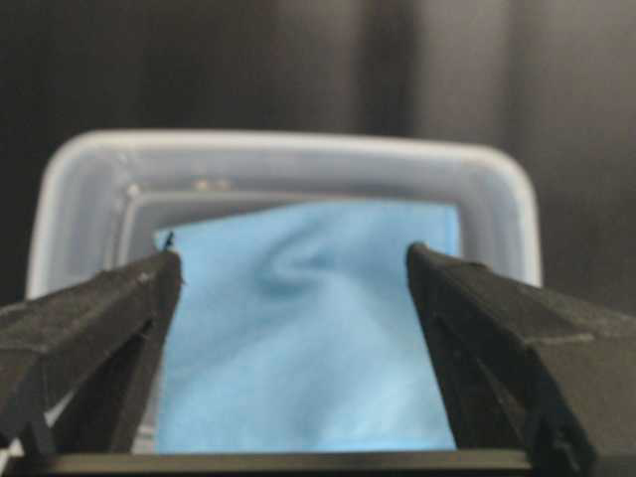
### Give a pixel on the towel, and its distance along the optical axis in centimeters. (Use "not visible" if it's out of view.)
[309, 348], 29.0 centimetres

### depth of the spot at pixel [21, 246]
Roughly 32.2 centimetres from the viewpoint.

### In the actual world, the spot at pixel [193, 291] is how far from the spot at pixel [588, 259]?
Best guess: 20.0 centimetres.

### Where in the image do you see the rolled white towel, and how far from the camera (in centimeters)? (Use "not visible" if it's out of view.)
not visible

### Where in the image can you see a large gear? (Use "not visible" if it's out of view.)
not visible

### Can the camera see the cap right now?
no

